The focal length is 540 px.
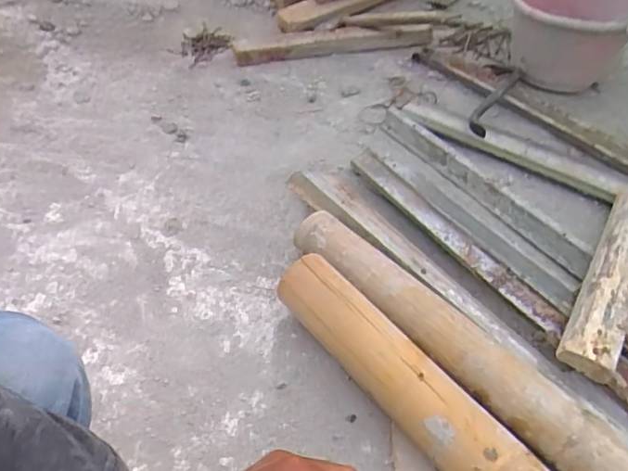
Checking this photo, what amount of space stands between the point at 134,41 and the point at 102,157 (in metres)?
0.36

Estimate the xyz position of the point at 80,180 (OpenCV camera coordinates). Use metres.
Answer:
(-0.375, -0.088, 0.864)

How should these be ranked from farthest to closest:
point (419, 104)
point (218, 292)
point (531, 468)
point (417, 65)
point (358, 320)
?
point (417, 65) → point (419, 104) → point (218, 292) → point (358, 320) → point (531, 468)

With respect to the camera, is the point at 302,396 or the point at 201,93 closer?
the point at 302,396

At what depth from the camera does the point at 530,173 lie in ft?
2.77

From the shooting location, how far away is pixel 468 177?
85.3 centimetres

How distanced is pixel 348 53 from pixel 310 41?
0.268 feet

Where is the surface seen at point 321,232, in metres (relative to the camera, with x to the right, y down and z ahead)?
(0.010, -0.004, 0.716)

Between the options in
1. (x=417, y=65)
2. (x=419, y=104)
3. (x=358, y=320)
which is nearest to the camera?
(x=358, y=320)

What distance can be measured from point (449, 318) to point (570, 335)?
0.405ft

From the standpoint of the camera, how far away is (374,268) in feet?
2.20

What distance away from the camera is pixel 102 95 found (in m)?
1.00

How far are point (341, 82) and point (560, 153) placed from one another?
1.398 ft

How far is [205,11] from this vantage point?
1169 mm

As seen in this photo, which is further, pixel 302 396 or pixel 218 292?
pixel 218 292

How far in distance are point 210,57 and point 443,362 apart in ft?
2.58

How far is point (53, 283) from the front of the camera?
0.73 meters

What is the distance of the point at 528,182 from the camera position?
84.0 centimetres

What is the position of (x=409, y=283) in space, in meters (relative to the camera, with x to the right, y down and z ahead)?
(0.114, 0.057, 0.655)

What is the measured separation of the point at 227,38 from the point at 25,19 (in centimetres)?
43.8

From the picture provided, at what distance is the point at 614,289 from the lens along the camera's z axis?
61.9cm

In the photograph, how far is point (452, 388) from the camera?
0.55 meters

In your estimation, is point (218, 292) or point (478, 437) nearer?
point (478, 437)
